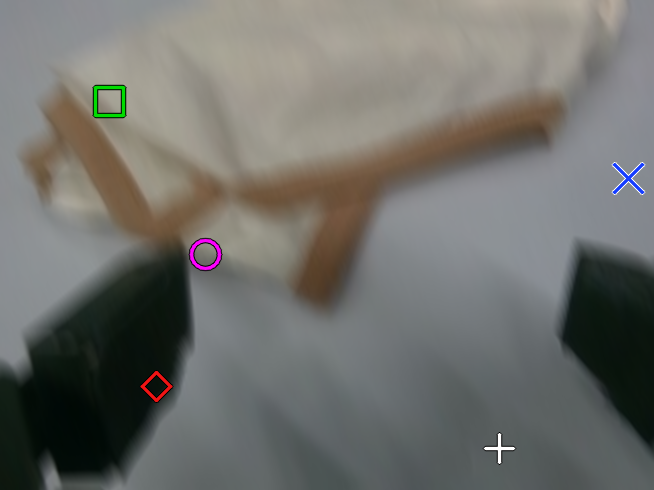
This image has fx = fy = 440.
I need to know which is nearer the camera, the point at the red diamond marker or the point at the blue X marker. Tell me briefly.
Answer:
the point at the red diamond marker
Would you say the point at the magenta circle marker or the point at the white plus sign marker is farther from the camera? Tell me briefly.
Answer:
The point at the magenta circle marker is the more distant one.
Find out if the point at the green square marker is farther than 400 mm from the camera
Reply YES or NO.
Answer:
NO.
